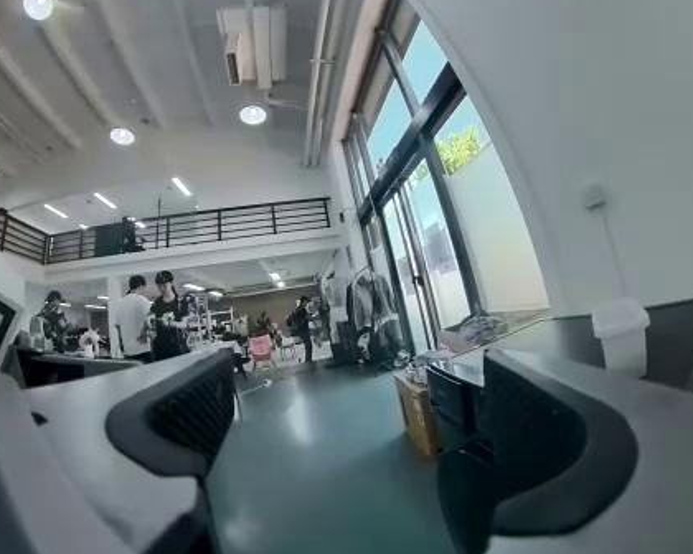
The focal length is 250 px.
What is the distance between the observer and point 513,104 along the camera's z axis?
2.939 feet

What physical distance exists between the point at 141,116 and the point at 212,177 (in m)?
2.292

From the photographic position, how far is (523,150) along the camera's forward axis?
94.6cm

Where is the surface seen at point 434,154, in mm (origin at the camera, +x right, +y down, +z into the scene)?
(834, -1137, 2067)

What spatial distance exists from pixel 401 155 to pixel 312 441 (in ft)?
9.466

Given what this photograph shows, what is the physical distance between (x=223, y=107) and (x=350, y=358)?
5.763 metres

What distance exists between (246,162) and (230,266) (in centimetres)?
251.5

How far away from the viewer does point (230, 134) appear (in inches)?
202.96

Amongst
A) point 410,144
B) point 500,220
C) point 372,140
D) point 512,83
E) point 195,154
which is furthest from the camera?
point 195,154

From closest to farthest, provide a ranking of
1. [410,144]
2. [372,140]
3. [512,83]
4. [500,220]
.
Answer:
[512,83], [500,220], [410,144], [372,140]

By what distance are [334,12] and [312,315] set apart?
18.499 ft

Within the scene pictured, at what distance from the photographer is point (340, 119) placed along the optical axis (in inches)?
167.55

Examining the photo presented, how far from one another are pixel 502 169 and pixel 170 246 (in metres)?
6.183

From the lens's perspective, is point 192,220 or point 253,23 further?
point 192,220

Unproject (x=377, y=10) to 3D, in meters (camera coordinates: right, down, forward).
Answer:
(0.372, -3.351, 2.074)

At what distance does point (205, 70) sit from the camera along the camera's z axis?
10.568 feet

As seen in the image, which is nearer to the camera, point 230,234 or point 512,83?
point 512,83

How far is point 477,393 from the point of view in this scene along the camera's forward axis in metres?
0.439

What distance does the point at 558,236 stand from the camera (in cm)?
90.2

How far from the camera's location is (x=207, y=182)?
5.098 meters

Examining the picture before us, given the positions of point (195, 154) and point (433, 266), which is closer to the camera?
point (433, 266)

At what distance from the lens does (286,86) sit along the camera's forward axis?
395.1cm

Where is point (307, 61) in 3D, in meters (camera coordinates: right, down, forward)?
(-0.732, -3.789, 3.415)
